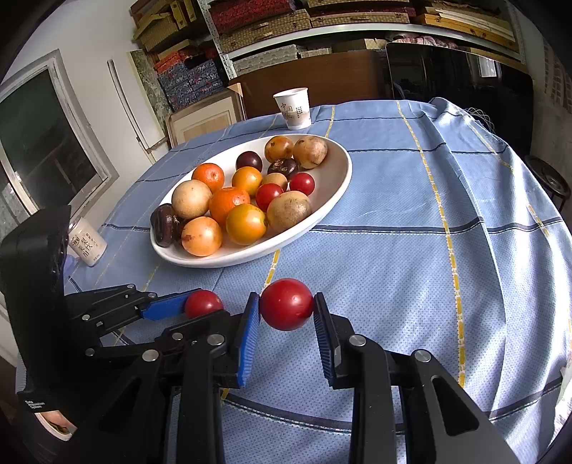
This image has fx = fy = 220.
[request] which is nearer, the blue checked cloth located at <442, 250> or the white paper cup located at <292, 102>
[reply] blue checked cloth
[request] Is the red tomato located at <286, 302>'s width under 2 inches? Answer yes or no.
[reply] yes
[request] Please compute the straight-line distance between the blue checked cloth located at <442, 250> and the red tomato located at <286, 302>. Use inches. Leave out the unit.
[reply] 5.6
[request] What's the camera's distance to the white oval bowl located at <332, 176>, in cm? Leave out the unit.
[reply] 23.6
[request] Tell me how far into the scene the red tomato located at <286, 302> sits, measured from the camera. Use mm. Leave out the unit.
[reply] 111
